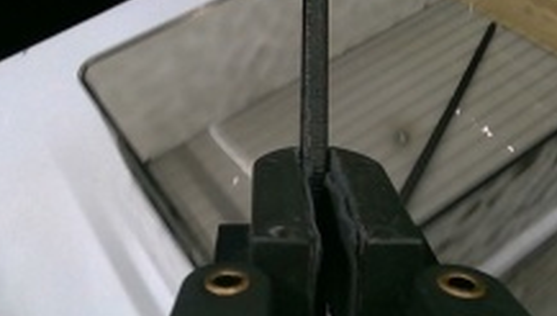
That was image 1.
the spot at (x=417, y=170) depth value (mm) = 280
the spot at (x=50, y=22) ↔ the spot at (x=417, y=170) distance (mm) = 488
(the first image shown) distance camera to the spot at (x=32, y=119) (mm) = 338
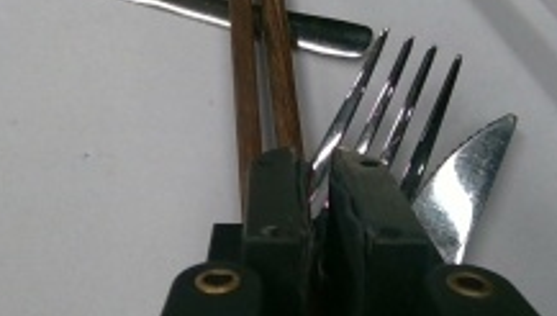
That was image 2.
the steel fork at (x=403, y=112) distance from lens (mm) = 130
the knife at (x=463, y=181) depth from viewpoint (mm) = 118
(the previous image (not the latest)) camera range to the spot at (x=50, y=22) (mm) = 609
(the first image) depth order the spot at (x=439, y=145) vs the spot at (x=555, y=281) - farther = spot at (x=439, y=145)
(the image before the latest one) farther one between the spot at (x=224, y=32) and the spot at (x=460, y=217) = spot at (x=224, y=32)
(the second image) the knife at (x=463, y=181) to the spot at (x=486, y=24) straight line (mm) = 46
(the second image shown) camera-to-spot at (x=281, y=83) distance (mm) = 133
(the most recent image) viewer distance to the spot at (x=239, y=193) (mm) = 122
